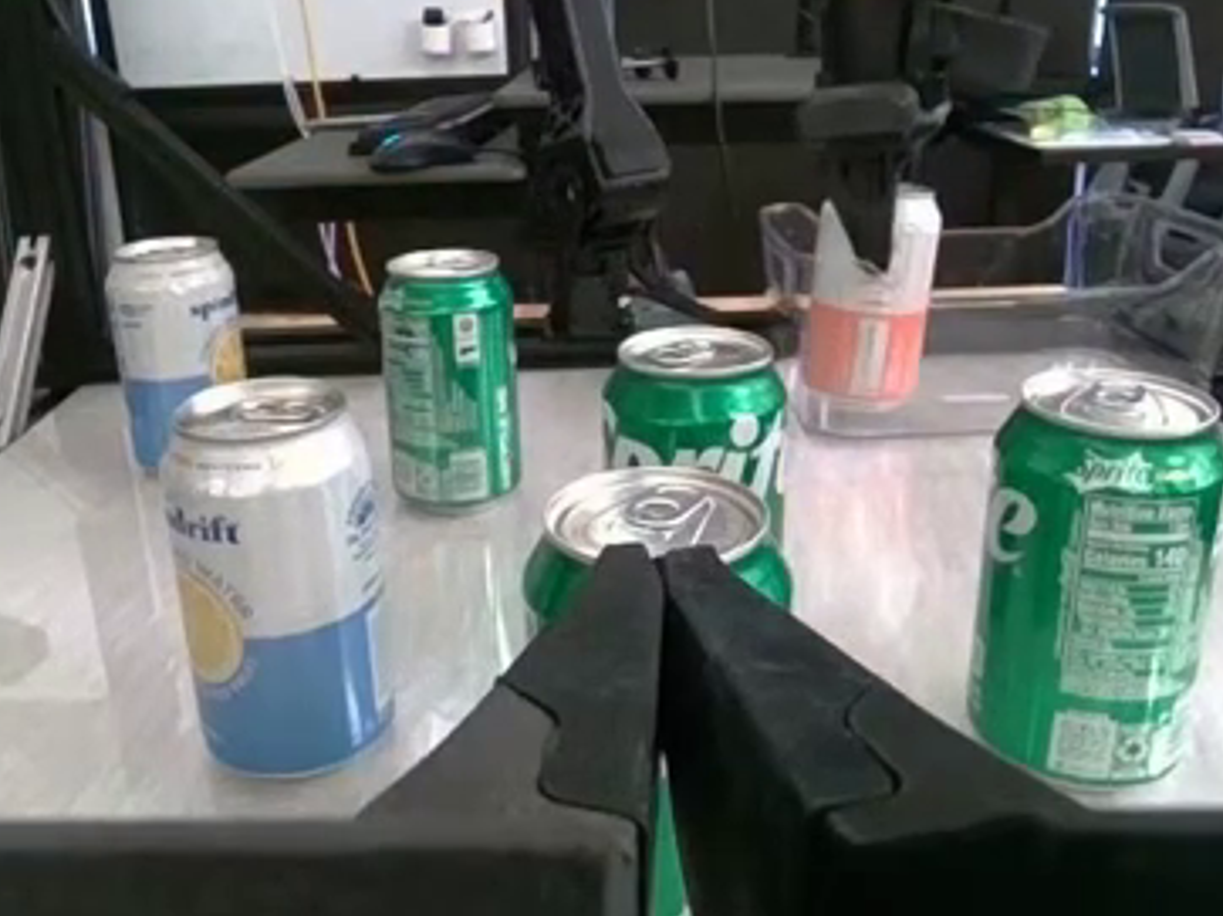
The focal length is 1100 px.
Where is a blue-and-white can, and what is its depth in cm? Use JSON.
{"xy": [275, 518], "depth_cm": 32.6}
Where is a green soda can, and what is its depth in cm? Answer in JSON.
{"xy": [657, 505], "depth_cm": 25.6}
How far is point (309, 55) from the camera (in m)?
3.17
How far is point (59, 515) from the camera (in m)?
0.57
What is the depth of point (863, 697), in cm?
7.2
